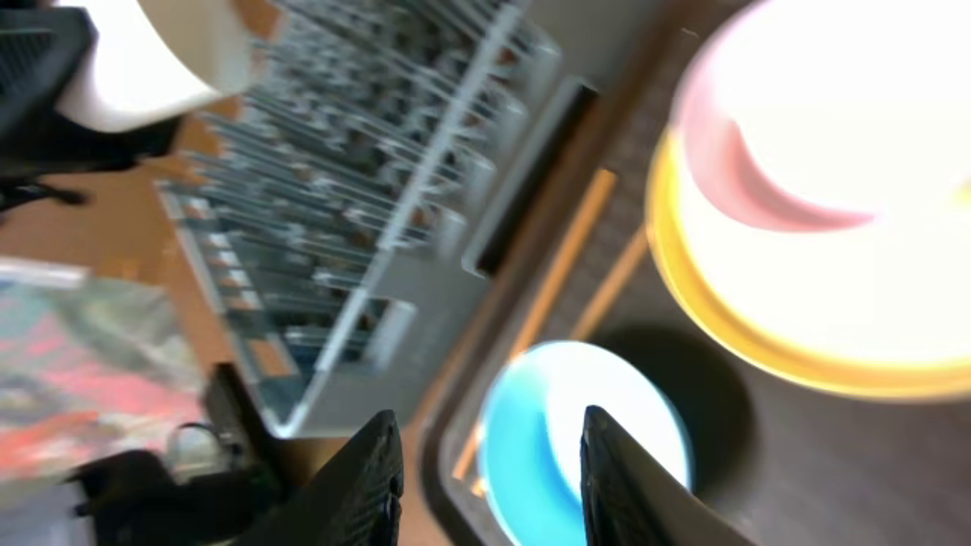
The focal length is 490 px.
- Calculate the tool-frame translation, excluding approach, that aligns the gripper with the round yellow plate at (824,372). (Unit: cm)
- 15.6 centimetres to the right; 6.3 centimetres down
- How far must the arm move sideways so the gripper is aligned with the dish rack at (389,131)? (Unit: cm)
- 9.0 centimetres to the left
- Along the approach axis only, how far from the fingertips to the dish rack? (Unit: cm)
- 40.8 centimetres
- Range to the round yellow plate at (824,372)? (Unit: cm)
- 22.2 centimetres
